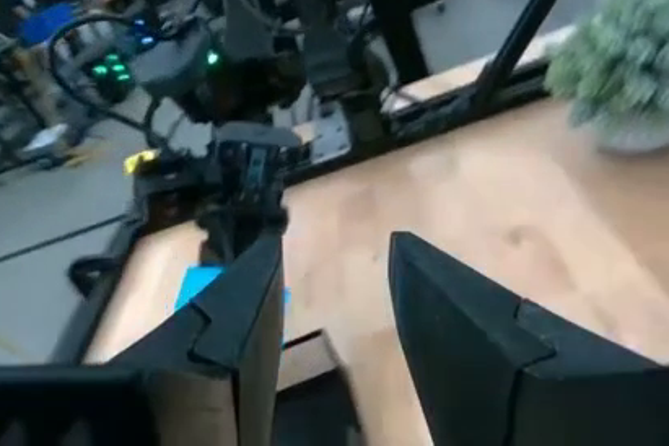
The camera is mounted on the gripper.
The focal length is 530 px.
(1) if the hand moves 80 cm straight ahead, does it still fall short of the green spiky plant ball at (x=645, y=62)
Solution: No
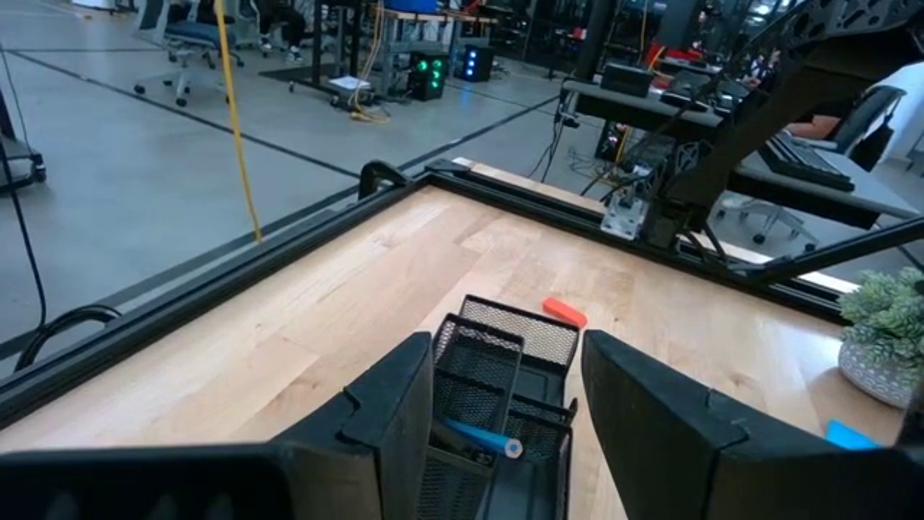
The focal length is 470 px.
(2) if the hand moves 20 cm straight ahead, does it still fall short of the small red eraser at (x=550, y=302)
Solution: Yes
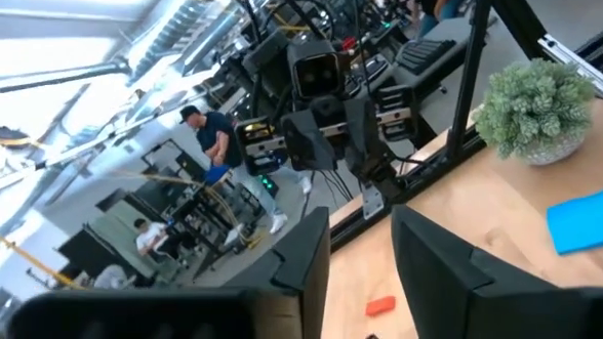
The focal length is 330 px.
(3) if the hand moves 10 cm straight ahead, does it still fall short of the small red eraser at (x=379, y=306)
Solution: Yes
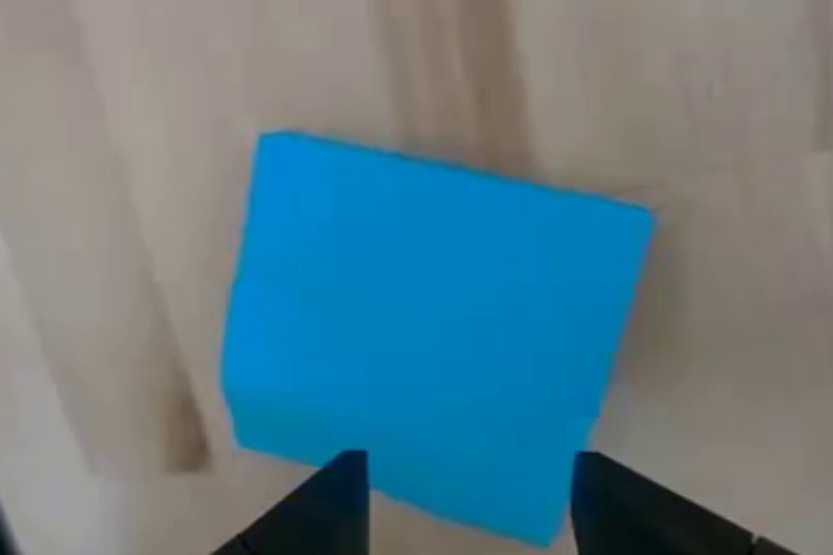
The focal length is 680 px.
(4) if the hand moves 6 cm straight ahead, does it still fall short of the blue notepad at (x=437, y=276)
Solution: No
